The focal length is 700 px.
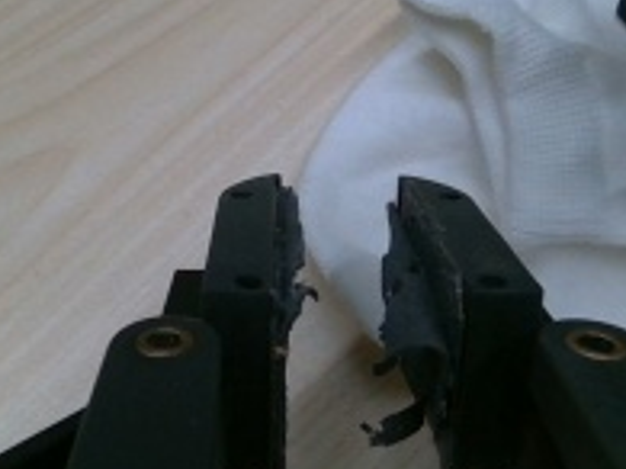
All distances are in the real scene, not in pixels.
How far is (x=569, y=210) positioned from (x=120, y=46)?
11.1cm

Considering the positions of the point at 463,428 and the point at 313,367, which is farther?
the point at 313,367

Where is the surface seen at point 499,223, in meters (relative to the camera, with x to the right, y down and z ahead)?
(0.036, -0.002, 0.136)

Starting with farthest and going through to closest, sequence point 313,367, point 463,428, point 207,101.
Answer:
point 207,101 → point 313,367 → point 463,428

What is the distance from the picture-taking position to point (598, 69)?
0.444 feet

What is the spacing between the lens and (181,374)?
6.9cm

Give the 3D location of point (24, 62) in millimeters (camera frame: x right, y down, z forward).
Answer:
(-72, -43, 168)

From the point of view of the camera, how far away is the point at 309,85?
0.522ft

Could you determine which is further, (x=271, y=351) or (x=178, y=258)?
(x=178, y=258)

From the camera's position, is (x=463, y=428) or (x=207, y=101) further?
(x=207, y=101)

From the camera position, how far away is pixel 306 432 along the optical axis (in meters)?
0.124

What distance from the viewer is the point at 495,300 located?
6.7 centimetres

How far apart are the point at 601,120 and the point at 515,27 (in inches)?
0.95

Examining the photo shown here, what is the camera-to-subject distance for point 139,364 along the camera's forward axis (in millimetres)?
70

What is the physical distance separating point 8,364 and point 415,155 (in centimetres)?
9.1

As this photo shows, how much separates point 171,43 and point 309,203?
2.43 inches

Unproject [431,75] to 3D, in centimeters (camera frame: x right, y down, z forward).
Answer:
(2.6, -3.5, 15.3)

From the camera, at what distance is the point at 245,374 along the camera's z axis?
0.259 feet

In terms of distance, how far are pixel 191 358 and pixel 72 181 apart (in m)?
0.092

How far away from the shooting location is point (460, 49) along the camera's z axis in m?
0.139

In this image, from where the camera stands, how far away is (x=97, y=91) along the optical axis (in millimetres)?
162

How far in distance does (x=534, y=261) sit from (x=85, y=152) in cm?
9.8

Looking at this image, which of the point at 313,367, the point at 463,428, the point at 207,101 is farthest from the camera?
the point at 207,101
